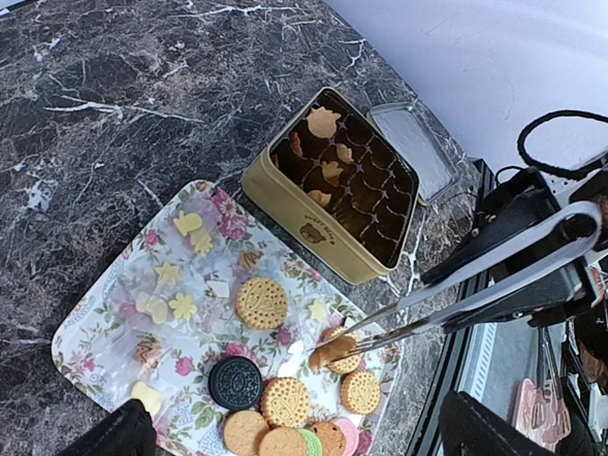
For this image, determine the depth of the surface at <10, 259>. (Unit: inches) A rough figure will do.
8 inches
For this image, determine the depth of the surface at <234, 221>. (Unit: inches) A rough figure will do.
13 inches
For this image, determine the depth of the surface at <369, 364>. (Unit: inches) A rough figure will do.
14 inches
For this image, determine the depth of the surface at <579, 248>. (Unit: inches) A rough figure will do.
6 inches
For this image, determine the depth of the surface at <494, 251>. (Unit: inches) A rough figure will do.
7 inches
